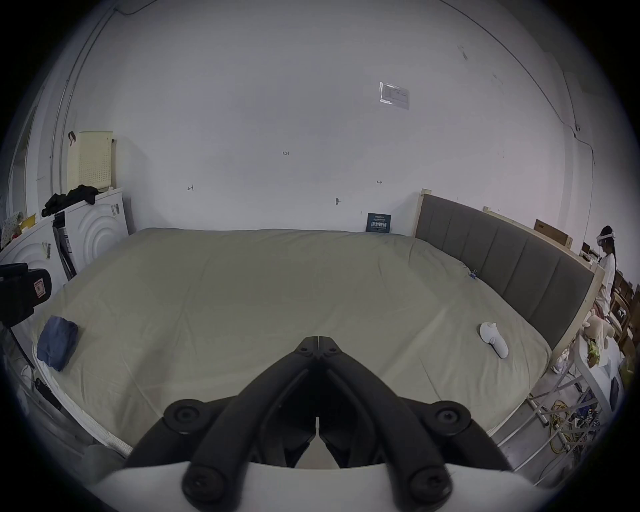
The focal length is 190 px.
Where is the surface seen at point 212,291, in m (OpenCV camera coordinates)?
(-0.329, 0.107, 0.511)

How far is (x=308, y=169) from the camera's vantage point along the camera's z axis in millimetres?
1063

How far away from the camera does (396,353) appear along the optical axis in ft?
1.224

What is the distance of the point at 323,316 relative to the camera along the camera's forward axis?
1.557ft

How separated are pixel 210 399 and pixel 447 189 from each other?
168.3 cm

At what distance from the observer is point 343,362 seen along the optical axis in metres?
0.077

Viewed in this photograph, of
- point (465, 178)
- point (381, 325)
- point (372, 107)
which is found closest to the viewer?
point (381, 325)

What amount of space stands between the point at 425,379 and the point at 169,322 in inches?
24.47

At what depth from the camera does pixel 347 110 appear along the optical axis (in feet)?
3.029

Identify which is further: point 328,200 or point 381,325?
point 328,200

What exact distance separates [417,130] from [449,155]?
332mm

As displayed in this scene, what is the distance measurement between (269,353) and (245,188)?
1005mm

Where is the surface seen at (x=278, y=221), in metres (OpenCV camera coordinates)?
(-0.263, -0.222, 1.172)

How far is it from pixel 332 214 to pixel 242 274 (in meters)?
0.748

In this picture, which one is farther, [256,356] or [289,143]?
[289,143]

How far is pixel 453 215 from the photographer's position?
0.838 meters

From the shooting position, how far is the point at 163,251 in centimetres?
70.8

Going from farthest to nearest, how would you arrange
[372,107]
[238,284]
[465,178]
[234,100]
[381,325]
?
[465,178], [372,107], [234,100], [238,284], [381,325]

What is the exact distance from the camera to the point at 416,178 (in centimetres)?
113.7

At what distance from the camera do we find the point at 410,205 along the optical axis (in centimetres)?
121.7

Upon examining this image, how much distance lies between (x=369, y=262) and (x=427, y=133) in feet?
3.494

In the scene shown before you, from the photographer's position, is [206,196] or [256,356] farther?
[206,196]

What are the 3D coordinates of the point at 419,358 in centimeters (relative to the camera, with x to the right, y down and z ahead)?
(22.8, 23.5, 35.8)
